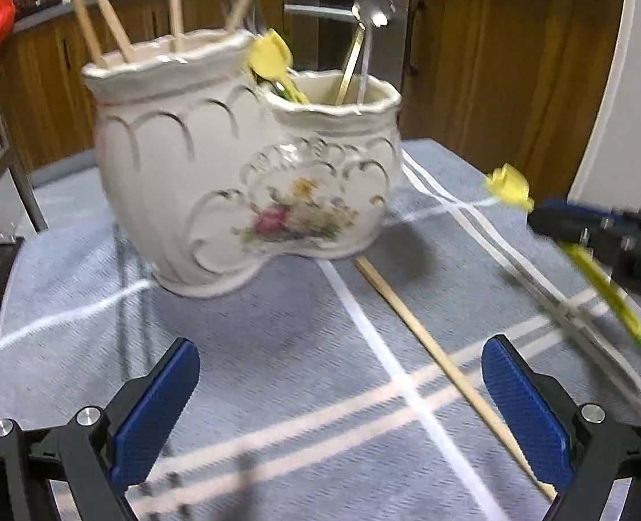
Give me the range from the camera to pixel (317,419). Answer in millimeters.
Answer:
Roughly 146 millimeters.
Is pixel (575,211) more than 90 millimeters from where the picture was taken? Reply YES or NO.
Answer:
YES
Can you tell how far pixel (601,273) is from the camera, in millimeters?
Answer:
Pixel (601,273) sits about 145 millimeters away.
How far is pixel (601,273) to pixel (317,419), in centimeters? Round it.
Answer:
They're about 16 centimeters apart.
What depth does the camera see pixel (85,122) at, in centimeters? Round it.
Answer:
Its depth is about 121 centimeters.
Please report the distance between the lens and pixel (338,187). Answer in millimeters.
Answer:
About 177 millimeters.
